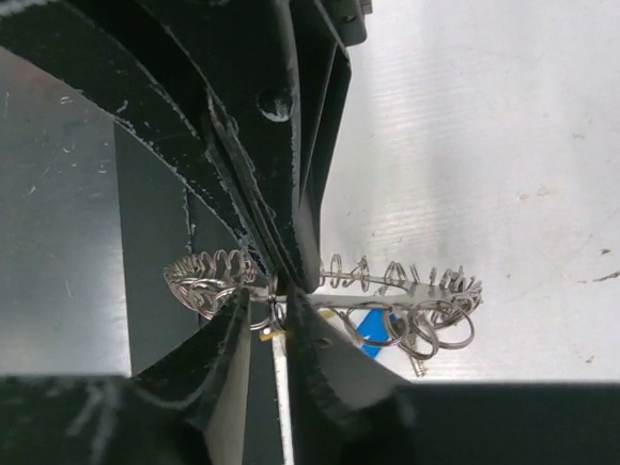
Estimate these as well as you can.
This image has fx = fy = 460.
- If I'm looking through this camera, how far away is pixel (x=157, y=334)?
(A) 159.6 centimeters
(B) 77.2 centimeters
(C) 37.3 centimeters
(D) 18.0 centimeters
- C
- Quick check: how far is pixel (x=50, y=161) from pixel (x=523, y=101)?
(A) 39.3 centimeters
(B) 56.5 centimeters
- A
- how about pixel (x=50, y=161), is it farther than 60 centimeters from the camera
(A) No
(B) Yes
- A
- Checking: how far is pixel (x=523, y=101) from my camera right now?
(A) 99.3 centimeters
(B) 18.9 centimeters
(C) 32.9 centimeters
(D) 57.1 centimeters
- C
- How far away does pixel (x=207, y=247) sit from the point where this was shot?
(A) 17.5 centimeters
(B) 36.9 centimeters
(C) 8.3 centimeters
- B
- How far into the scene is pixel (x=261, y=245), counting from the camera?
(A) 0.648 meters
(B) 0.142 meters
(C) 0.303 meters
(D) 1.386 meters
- B
